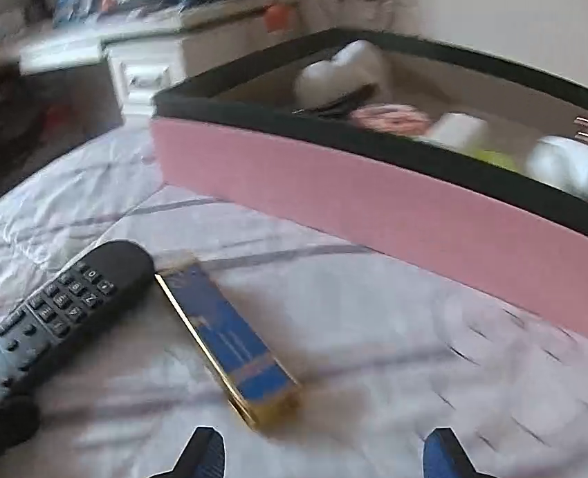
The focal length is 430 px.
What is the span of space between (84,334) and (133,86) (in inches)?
42.54

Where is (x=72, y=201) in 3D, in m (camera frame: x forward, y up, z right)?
(0.246, 0.030, -0.140)

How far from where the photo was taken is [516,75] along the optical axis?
0.308m

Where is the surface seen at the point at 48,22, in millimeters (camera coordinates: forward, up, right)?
(1760, 1207, -1265)

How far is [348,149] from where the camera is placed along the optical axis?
0.178m

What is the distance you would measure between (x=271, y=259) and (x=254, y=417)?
0.272 feet

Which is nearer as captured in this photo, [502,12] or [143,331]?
[143,331]

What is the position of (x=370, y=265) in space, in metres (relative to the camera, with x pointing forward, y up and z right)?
(0.187, -0.011, 0.034)

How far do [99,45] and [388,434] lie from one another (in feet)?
4.071

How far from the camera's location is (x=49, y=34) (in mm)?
1372

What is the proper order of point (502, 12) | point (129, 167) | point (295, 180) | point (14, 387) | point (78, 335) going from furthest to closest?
point (502, 12), point (129, 167), point (295, 180), point (78, 335), point (14, 387)

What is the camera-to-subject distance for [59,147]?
6.786 feet

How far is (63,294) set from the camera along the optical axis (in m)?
0.164

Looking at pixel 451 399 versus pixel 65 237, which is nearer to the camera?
pixel 451 399

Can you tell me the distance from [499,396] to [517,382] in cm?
1.1

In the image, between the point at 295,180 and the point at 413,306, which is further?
the point at 295,180

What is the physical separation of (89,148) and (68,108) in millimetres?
2181

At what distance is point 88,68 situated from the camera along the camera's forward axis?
1.920 metres

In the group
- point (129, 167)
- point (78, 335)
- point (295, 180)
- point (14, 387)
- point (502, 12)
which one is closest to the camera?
point (14, 387)

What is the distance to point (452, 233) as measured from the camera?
0.552 ft

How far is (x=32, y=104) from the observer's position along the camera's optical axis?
5.422ft

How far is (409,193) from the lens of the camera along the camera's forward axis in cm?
17.0

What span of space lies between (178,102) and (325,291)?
0.428ft
